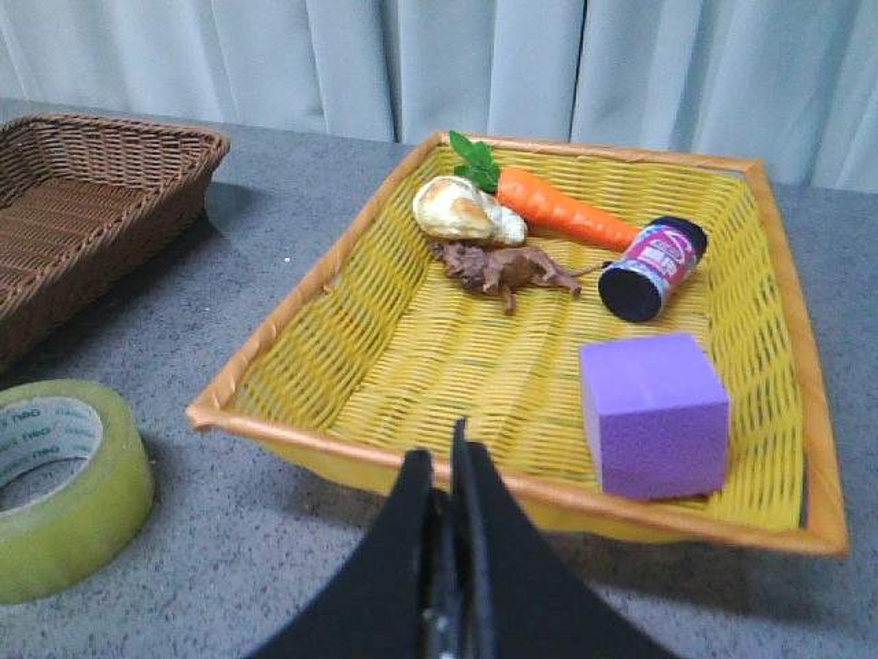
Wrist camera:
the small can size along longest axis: 0.09 m
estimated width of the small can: 0.04 m
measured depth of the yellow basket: 0.44 m
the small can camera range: 0.47 m
